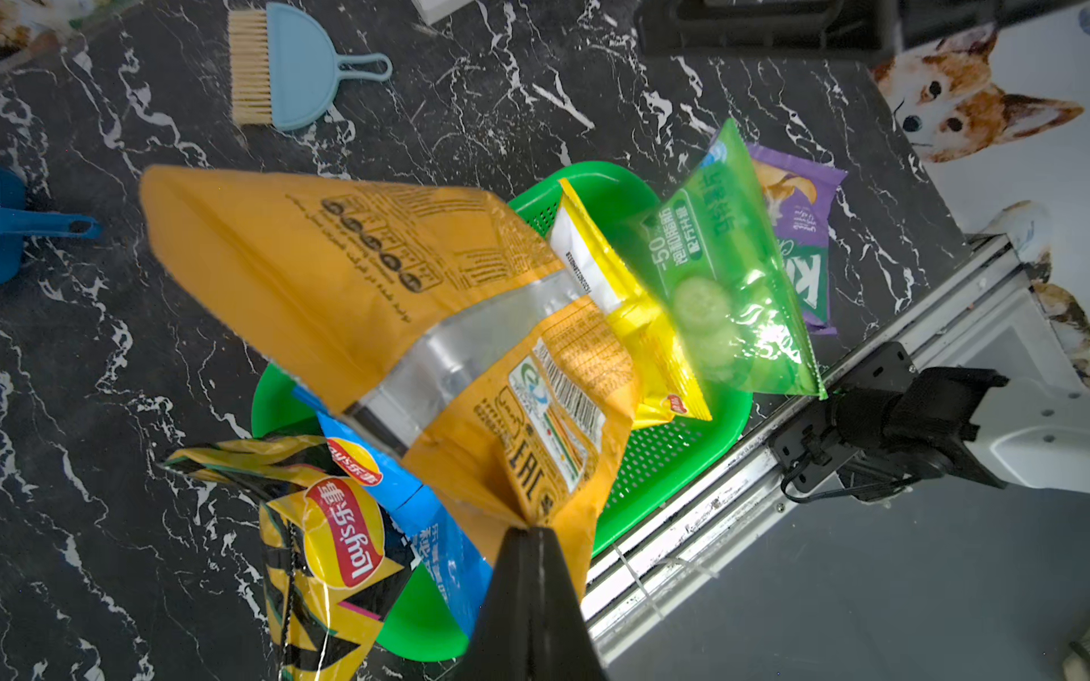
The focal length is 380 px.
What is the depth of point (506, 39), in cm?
41.9
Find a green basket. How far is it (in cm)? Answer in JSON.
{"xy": [671, 452], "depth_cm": 33.3}
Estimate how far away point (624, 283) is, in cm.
22.4
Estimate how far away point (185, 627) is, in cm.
36.1
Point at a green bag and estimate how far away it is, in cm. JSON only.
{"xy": [705, 259], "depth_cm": 24.6}
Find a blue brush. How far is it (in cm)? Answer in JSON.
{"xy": [289, 69], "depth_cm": 38.7}
